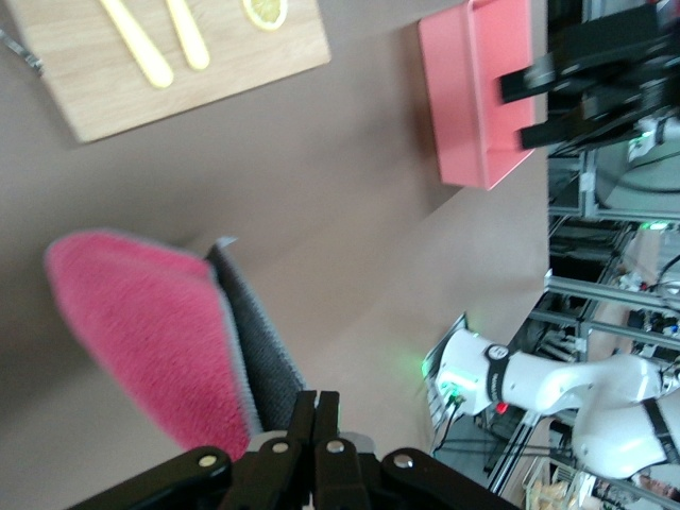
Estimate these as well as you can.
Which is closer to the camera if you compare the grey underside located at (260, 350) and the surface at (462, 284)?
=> grey underside located at (260, 350)
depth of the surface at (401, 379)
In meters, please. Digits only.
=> 0.830
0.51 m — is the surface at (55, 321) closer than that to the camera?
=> yes
